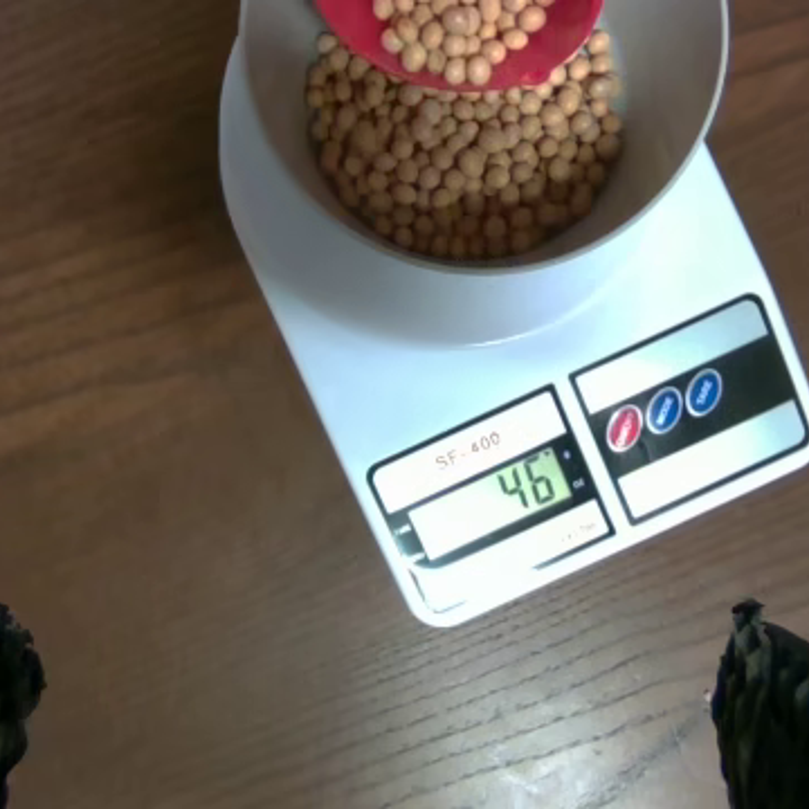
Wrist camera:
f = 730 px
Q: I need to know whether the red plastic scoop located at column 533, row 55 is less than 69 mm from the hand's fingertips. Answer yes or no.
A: no
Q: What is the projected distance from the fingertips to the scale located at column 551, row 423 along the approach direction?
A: 14.2 cm
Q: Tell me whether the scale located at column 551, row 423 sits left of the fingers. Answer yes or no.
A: no
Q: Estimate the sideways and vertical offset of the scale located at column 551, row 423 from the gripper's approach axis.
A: 5.6 cm right and 3.9 cm down
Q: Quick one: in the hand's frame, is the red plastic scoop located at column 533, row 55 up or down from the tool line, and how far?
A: 7.1 cm up
